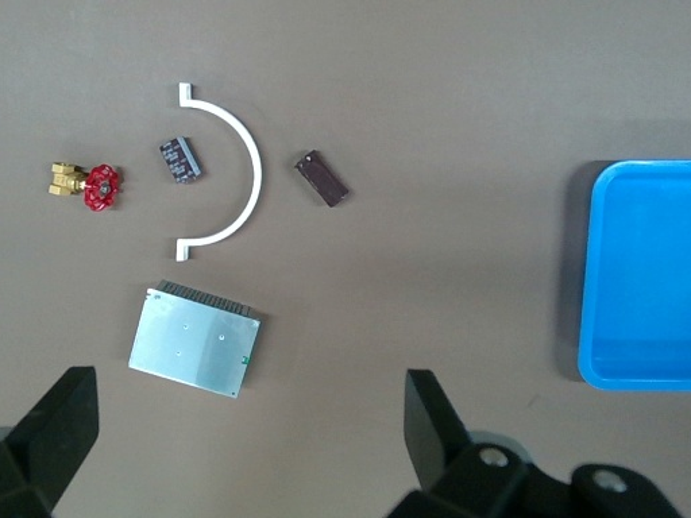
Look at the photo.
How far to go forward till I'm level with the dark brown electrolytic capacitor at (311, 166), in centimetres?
42.1 cm.
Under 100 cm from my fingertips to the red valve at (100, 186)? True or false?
True.
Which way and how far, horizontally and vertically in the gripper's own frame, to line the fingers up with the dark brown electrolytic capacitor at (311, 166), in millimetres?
Right: 40 mm and up: 63 mm.
